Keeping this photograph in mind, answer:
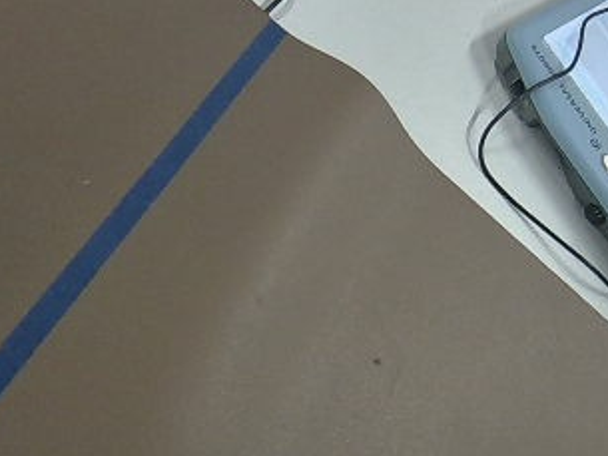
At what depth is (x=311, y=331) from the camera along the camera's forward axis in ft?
1.25

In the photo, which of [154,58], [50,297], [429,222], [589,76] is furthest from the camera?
[589,76]

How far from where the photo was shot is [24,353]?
0.31m

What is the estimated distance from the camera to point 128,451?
1.043 ft

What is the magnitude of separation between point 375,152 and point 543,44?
311 mm

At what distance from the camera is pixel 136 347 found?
13.21 inches

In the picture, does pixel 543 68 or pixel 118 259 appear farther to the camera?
pixel 543 68

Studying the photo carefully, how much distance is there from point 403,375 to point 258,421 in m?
0.08

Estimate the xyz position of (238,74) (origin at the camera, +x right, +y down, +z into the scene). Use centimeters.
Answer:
(-2.9, -6.9, 41.7)

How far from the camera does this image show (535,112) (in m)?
0.68

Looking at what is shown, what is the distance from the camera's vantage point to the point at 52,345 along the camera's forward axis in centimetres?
31.9

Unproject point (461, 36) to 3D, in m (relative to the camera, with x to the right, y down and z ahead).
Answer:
(0.118, -0.144, 0.701)

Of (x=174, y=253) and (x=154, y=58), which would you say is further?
(x=154, y=58)

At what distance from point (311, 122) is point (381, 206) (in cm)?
5.0

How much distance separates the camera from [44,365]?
0.32m

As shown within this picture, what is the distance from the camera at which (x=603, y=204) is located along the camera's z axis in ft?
2.20

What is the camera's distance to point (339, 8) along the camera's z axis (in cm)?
64.1

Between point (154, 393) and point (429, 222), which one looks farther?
point (429, 222)

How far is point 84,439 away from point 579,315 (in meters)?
0.27

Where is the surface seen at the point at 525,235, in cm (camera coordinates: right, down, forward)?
(15.4, 0.6, 64.6)

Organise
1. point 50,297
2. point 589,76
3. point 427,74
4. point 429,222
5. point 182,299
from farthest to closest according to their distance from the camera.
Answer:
point 589,76, point 427,74, point 429,222, point 182,299, point 50,297

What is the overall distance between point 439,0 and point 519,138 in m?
0.12

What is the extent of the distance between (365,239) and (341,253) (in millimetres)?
16
